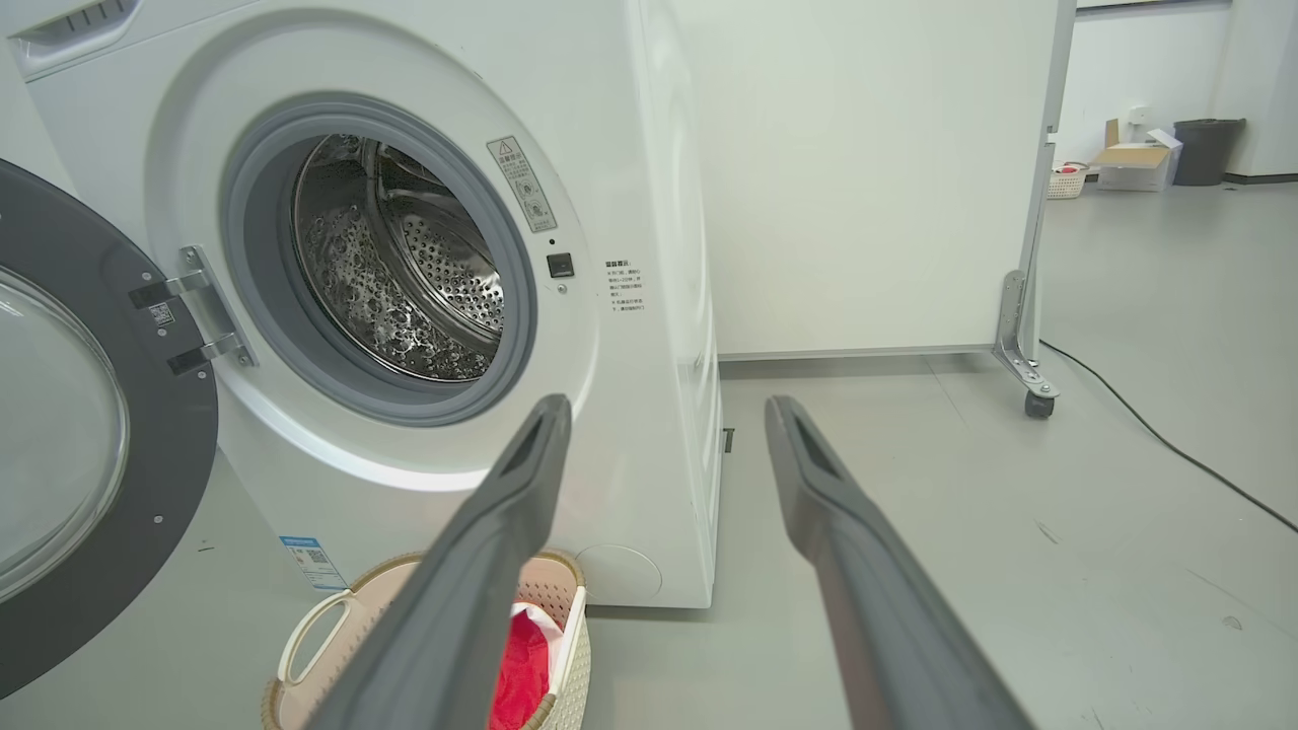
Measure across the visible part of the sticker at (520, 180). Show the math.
Real span ≈ 7.2 cm
Edges: (499, 139), (547, 229)
Span in pixels = √((547 - 499)² + (229 - 139)²) = 102 px
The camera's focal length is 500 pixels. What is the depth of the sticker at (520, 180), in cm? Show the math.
Distance = focal length · real span / span in pixels = 500 · 7.2 / 102 = 35.3 cm
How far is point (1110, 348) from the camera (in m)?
0.970
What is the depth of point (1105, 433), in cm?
75.4
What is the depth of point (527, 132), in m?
0.357
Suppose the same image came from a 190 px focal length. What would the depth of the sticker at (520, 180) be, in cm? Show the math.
Distance = focal length · real span / span in pixels = 190 · 7.2 / 102 = 13.4 cm
